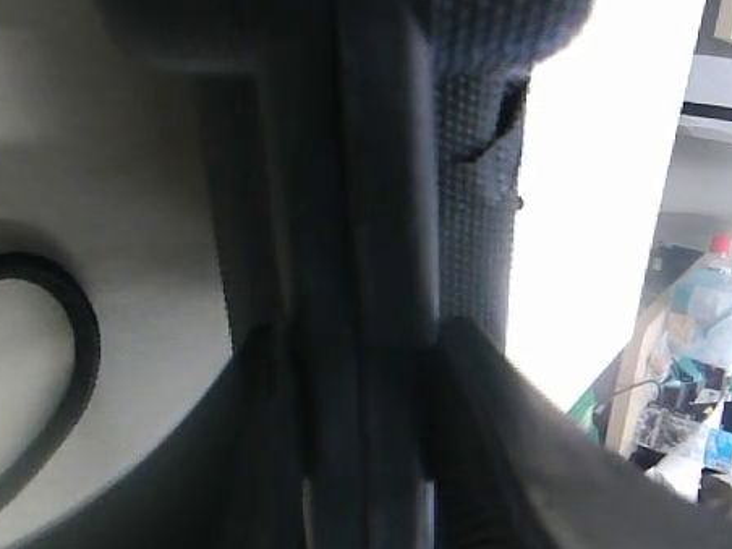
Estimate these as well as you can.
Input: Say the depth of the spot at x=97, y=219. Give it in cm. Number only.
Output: 23.5
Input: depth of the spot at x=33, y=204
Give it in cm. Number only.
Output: 21.5
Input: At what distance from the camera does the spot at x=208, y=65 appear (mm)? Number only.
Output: 96
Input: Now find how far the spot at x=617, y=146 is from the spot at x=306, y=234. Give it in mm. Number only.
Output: 675
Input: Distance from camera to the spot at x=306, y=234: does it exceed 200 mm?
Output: no
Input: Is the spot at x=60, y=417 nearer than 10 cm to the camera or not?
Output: no
